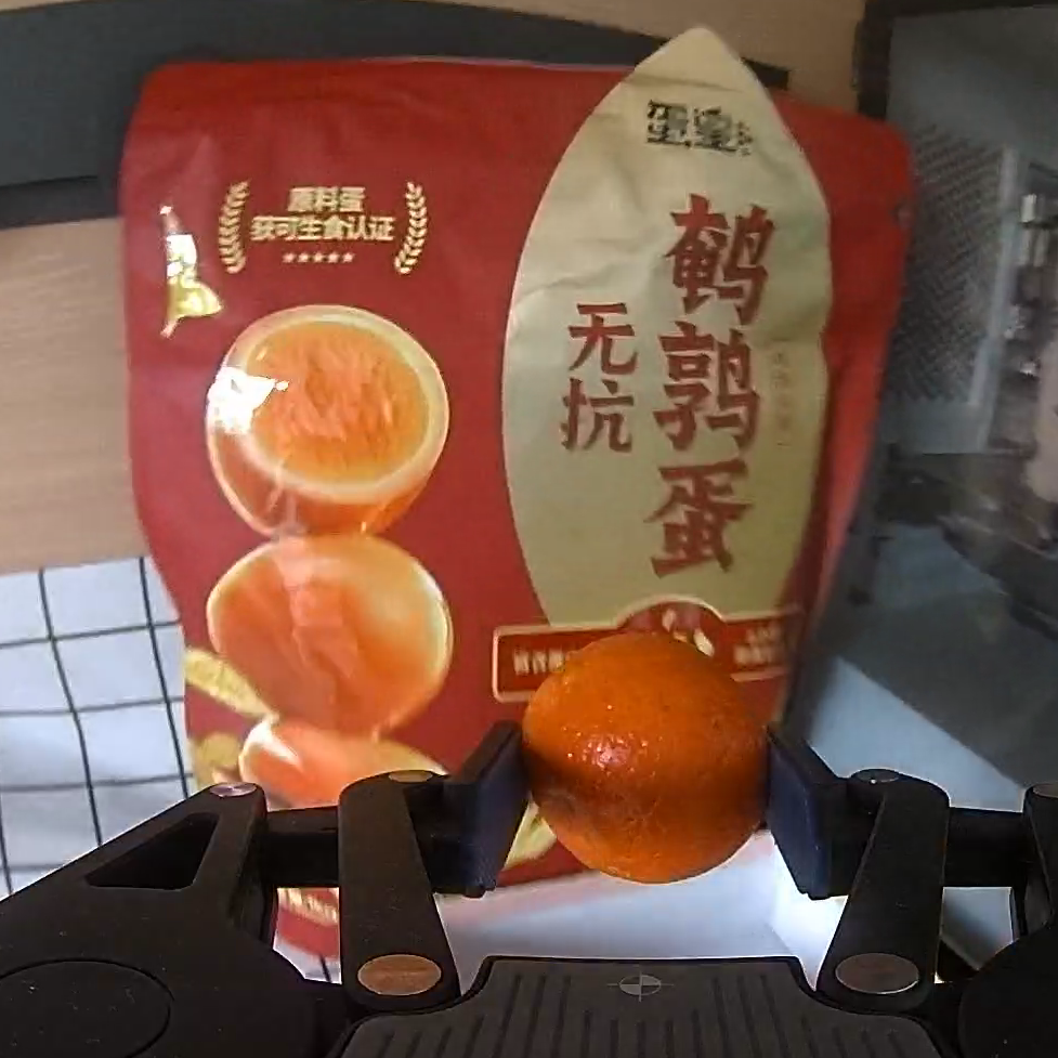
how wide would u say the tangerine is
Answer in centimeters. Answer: 4.1 centimetres
